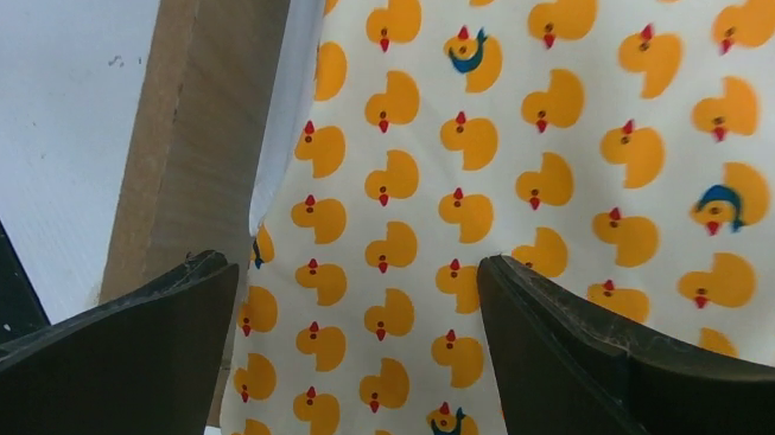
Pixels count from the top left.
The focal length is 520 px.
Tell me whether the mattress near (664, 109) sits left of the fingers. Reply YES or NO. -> NO.
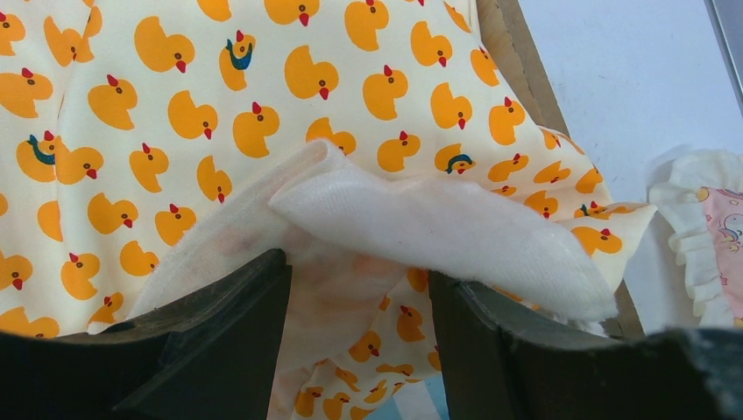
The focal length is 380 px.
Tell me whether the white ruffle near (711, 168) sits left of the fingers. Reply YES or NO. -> NO.
